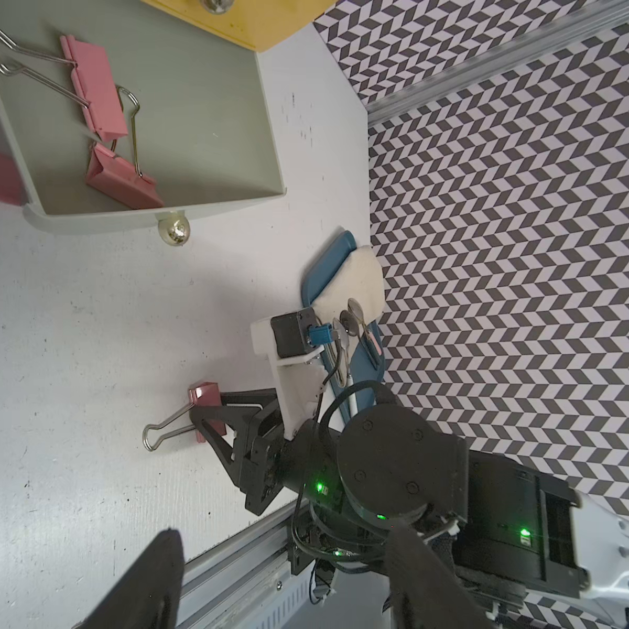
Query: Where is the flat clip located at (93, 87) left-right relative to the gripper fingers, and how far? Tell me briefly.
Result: Close to 4.6 inches to the left.
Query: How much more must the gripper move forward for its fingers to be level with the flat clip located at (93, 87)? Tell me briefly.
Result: Estimated 8.7 inches.
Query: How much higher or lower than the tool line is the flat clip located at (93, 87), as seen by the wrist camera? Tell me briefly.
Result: Just 4.8 inches up.
